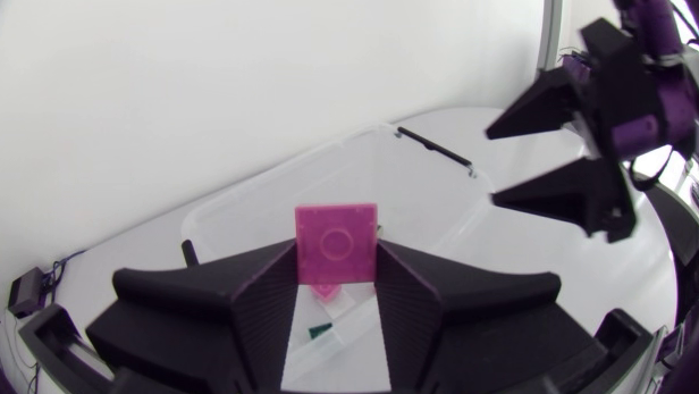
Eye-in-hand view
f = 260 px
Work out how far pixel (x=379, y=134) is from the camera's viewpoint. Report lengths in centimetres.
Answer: 33.6 centimetres
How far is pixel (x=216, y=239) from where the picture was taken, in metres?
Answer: 0.255 metres
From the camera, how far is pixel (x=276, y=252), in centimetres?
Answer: 8.1 centimetres
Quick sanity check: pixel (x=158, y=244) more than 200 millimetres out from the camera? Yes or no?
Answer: yes
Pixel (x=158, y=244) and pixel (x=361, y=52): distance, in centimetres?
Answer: 61.1 centimetres
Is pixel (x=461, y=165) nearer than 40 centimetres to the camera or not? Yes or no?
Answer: yes
